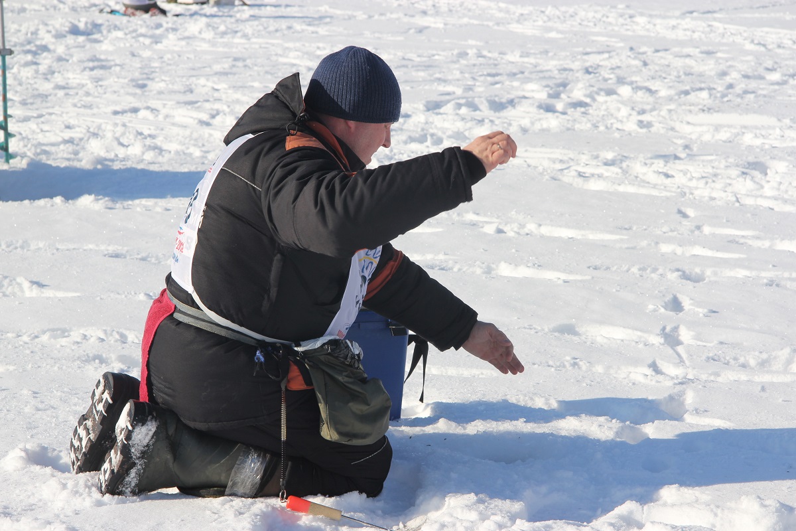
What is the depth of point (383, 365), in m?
8.332
